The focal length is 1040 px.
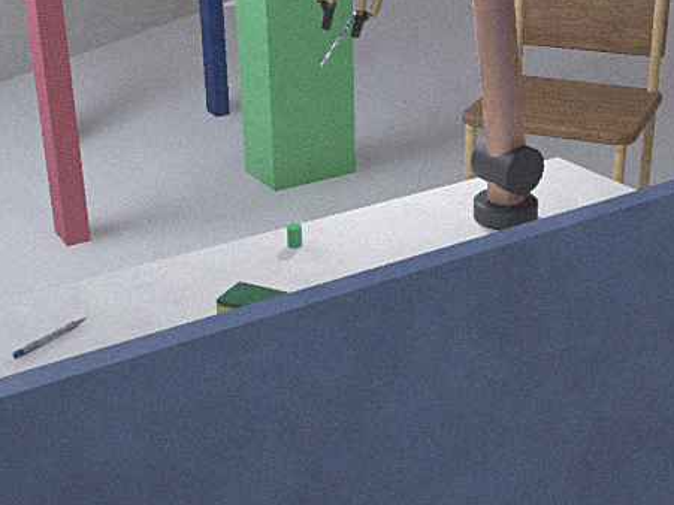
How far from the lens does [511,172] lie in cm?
149.9

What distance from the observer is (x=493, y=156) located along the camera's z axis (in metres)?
1.52

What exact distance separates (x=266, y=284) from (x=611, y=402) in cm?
64.8

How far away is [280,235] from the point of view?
1550 millimetres

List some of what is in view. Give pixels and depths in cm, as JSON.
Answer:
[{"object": "pencil", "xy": [47, 338], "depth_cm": 127.7}]

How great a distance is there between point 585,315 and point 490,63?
0.72m

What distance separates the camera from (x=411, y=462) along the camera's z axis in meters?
0.75

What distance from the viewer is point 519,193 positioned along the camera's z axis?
152.3 cm

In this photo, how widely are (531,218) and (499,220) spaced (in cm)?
5.0

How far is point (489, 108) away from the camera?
148.0 centimetres

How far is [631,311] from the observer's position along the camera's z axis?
2.685 feet

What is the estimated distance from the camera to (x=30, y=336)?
4.251 ft

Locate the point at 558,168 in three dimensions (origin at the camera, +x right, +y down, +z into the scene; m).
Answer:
(0.382, -0.145, 1.776)

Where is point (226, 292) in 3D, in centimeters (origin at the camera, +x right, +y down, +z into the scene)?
(-14.1, 5.0, 133.6)
